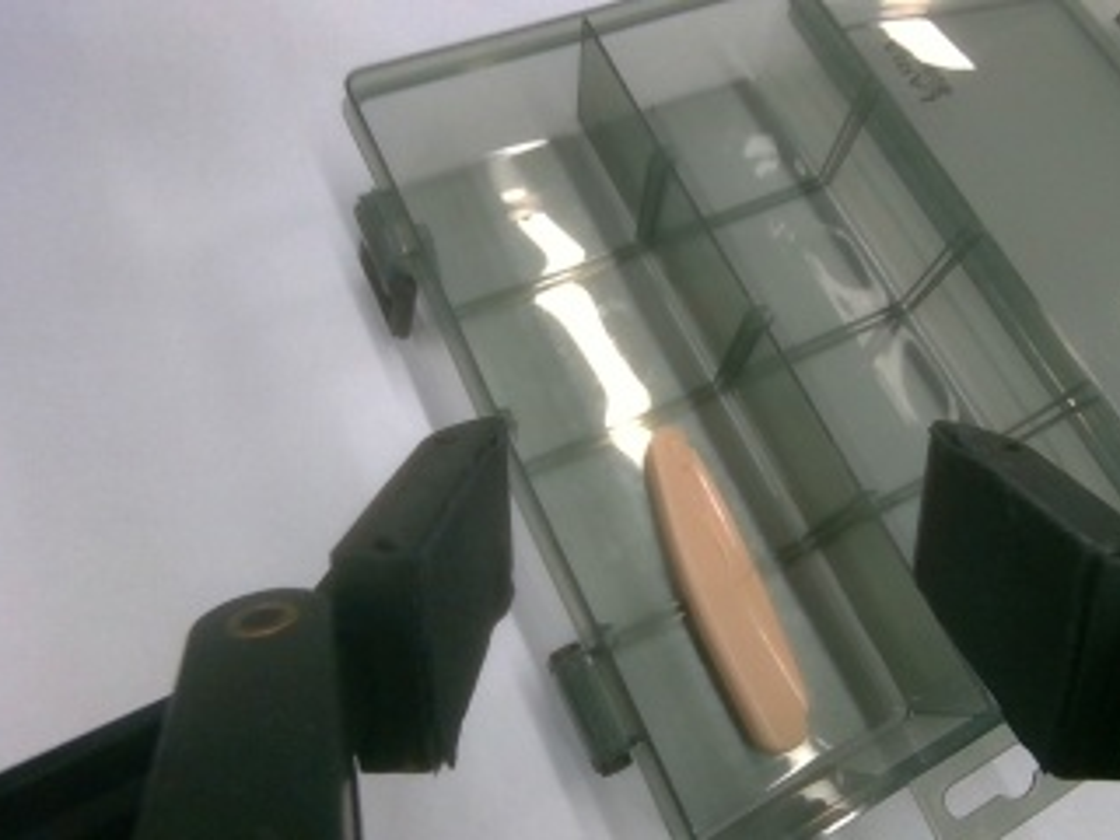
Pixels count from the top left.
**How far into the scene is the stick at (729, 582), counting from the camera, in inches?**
roughly 7.1 inches

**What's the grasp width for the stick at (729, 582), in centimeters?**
roughly 2.0 centimeters

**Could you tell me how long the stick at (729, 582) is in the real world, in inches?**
roughly 3.2 inches

